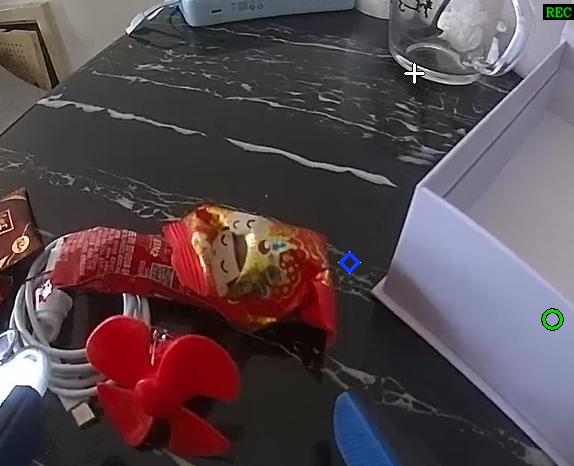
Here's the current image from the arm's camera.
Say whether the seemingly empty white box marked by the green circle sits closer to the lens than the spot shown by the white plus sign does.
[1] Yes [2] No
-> [1]
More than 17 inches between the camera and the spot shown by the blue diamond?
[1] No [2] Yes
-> [1]
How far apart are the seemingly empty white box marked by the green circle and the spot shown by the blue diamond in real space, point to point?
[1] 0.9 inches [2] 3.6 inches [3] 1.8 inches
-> [2]
